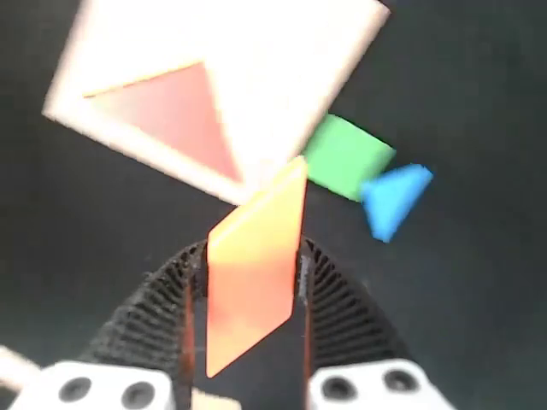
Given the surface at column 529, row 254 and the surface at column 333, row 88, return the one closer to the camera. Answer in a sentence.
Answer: In the comparison between the surface at column 529, row 254 and the surface at column 333, row 88, the closer to the camera is the surface at column 333, row 88.
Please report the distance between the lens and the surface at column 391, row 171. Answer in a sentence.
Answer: The surface at column 391, row 171 appears at a camera distance of 0.227m.
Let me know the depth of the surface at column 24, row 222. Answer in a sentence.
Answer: Relative to the camera, the surface at column 24, row 222 sits at a depth of 0.230m.
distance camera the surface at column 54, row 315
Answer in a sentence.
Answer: From where the picture was taken, the surface at column 54, row 315 is about 0.248m away.
